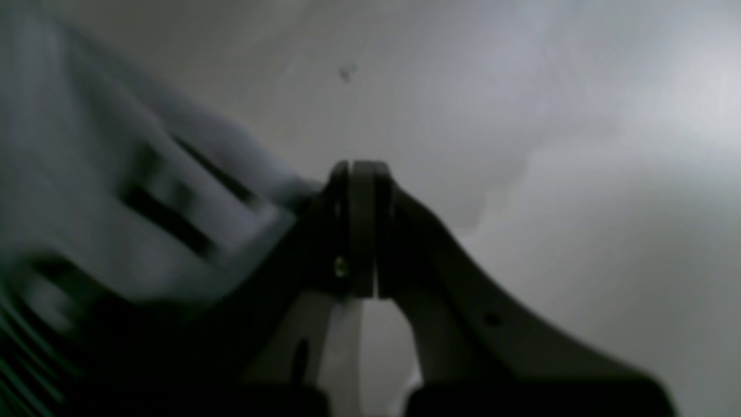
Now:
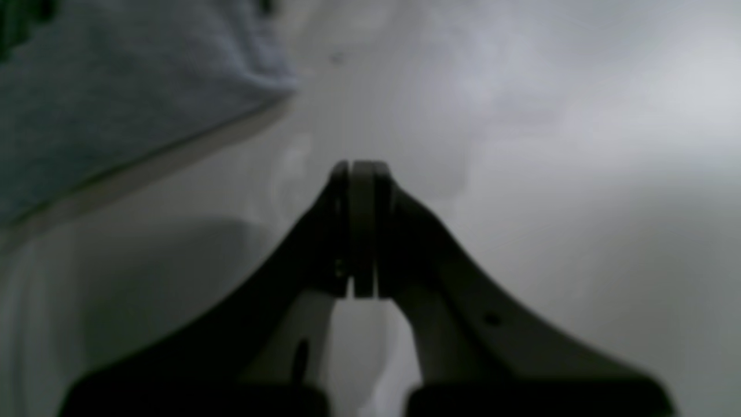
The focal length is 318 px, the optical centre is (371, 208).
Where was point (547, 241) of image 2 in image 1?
[576, 301]
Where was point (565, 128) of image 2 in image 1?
[615, 165]
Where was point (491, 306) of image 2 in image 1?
on the gripper
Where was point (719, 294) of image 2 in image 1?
out of view
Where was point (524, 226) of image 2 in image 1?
[550, 282]
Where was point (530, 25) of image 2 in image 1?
[586, 30]
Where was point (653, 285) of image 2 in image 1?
[693, 354]
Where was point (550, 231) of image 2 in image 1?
[580, 290]
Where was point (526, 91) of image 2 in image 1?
[571, 117]
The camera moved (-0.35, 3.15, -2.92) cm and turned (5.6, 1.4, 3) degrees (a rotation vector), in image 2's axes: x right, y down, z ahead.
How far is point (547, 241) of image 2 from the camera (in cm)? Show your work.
Same point in image 1: (576, 301)
Lens distortion: small
Corrected for the turn = (576, 301) rotated by (-5.6, -1.4, -3) degrees = (577, 323)
Parallax in y = 323 - 241 = 82 px
Pixels from centre = 323 - 208 = 115 px
Depth = (focal length × move down - pixels from centre × move ahead) / parallax = (318 × 3.15 - 115 × (-2.92)) / 82 = (1001.7 - (-335.8)) / 82 = 1337.5 / 82 = 16.3 cm
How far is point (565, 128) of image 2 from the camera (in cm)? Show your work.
Same point in image 1: (615, 165)
Lens distortion: small
Corrected for the turn = (615, 165) rotated by (-5.6, -1.4, -3) degrees = (599, 185)
Parallax in y = 185 - 128 = 57 px
Pixels from centre = 185 - 208 = -23 px
Depth = (focal length × move down - pixels from centre × move ahead) / parallax = (318 × 3.15 - (-23) × (-2.92)) / 57 = (1001.7 - 67.16) / 57 = 934.54 / 57 = 16.4 cm
